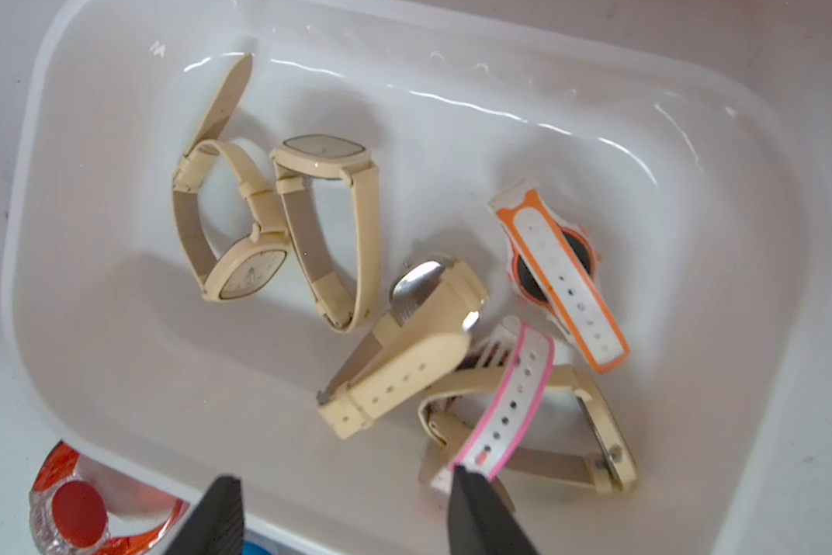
What's the remaining forward stroke to the pink-and-white strapped watch at [508, 404]? Answer in cm. ~6.3 cm
Along the tool's pointing axis, how far past the tip is the storage box at [19, 258]? Answer in cm. ~11.2 cm
Sideways adjustment for the pink-and-white strapped watch at [508, 404]? Answer in cm. 4.9 cm to the right
Where does the storage box at [19, 258] sit laterally compared with the fingertips? Answer in cm. 13.4 cm to the left
